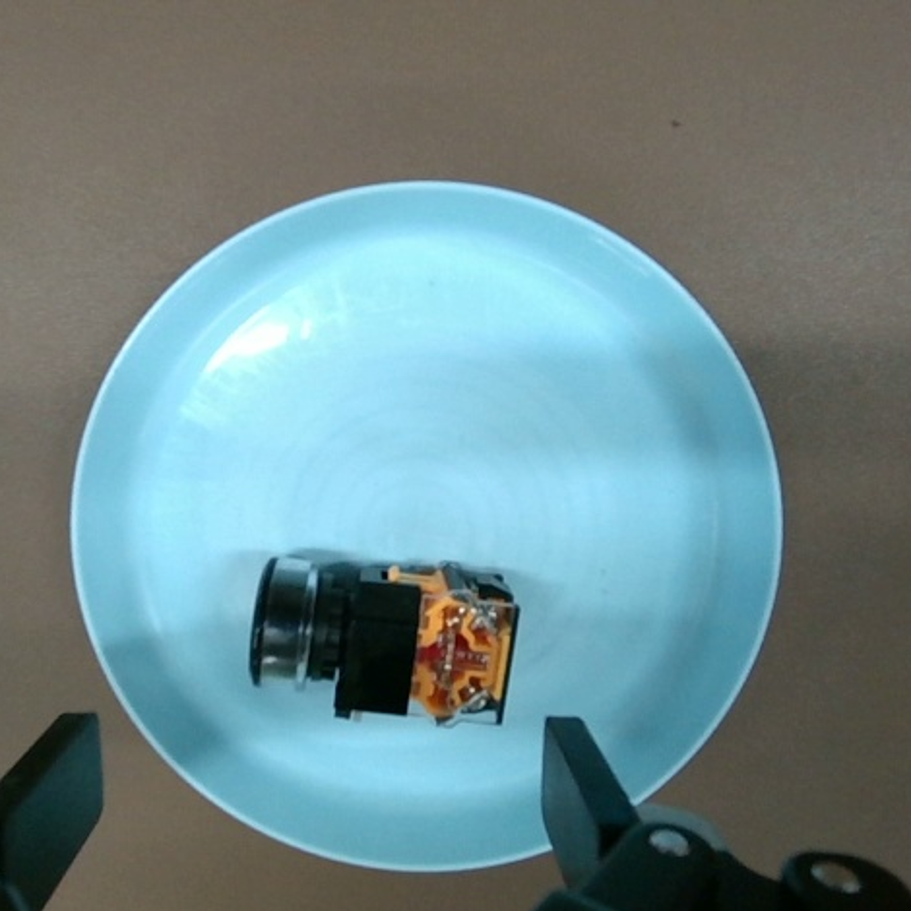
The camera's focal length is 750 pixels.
Is the orange switch leftward or rightward of the gripper?
(A) left
(B) right
B
If the end effector wanted to touch the pale blue plate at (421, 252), how should it shift along each of its own axes?
(A) 2.4 centimeters to the right, 11.7 centimeters down, 4.4 centimeters forward
(B) 2.4 centimeters to the left, 11.7 centimeters up, 4.4 centimeters forward
(C) 2.4 centimeters to the left, 11.7 centimeters down, 4.4 centimeters forward
(D) 2.4 centimeters to the right, 11.7 centimeters up, 4.4 centimeters forward
D
From the tips of the fingers, how far forward along the approach axis is the orange switch?
(A) 2.6 centimeters
(B) 0.6 centimeters
(C) 1.2 centimeters
(D) 5.7 centimeters
A
If I want the jaws centered on the orange switch vertically in the wrist view, how far up or down do I go? (Unit: centimeters)
1.7 centimeters up
